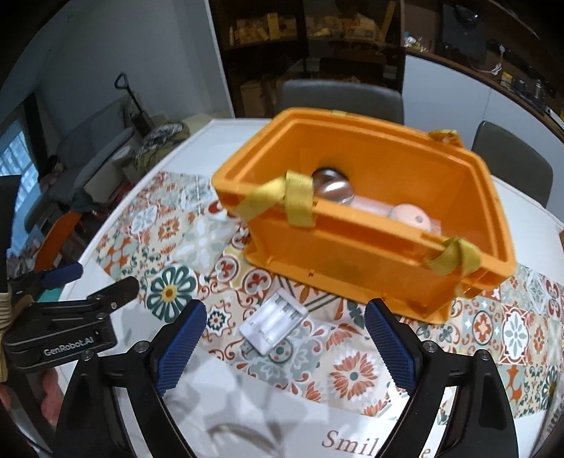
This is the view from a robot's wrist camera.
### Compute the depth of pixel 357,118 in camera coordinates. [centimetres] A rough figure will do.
Approx. 25 centimetres.

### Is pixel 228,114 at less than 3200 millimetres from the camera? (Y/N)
Y.

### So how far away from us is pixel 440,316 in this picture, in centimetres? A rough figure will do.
Approx. 21 centimetres.

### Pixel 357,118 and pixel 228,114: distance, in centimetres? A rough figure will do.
Approx. 139 centimetres.

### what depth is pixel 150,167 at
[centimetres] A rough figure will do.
Approx. 107 centimetres.

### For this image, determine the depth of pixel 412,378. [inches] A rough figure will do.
Approx. 2 inches.

